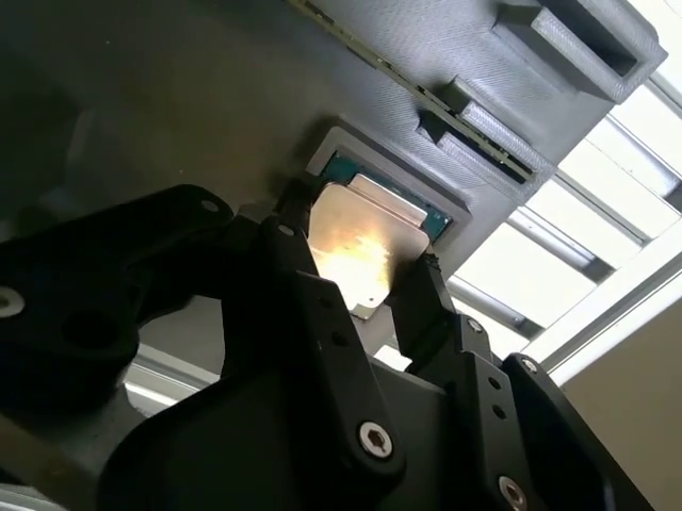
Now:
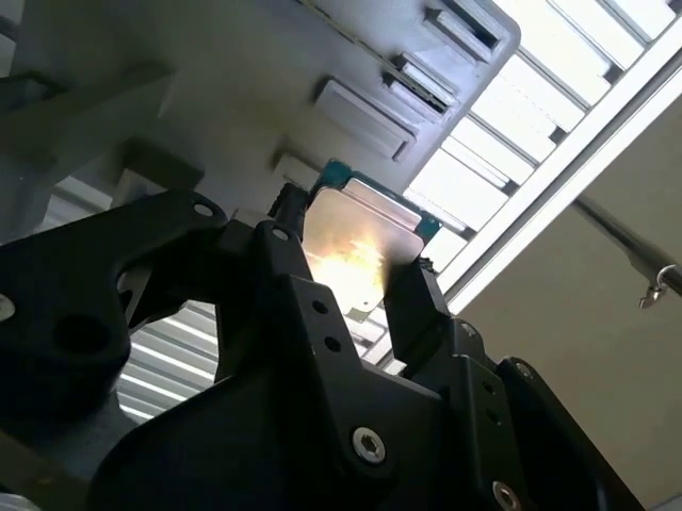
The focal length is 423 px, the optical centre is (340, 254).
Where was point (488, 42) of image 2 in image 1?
[619, 64]
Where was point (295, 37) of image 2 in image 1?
[275, 54]
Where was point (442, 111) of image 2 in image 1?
[524, 180]
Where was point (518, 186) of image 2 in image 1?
[612, 270]
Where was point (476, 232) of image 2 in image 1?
[544, 329]
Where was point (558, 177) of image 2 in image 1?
[674, 257]
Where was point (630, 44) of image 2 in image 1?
out of view
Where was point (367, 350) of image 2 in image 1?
hidden
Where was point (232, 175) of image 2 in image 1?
hidden
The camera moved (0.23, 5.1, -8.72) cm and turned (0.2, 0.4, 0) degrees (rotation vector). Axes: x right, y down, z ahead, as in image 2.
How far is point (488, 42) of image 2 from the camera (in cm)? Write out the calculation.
In image 1: (619, 64)
Lens distortion: small
With the camera's turn undone = (619, 64) rotated by (-0.2, -0.4, 0) degrees = (614, 67)
Disparity in x = 614 - 488 = 126 px
Pixels from centre = 614 - 340 = 274 px
Depth = (focal length × move right - pixels from centre × move ahead) / disparity = (423 × 0.23 - 274 × (-8.72)) / 126 = (97.29 - (-2389.28)) / 126 = 2486.57 / 126 = 19.7 cm
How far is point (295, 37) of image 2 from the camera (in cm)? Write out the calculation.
In image 1: (275, 54)
Lens distortion: small
With the camera's turn undone = (275, 54) rotated by (-0.2, -0.4, 0) degrees = (272, 56)
Disparity in x = 272 - 295 = -23 px
Pixels from centre = 272 - 340 = -68 px
Depth = (focal length × move right - pixels from centre × move ahead) / disparity = (423 × 0.23 - (-68) × (-8.72)) / (-23) = (97.29 - 592.96) / (-23) = -495.67 / (-23) = 21.6 cm
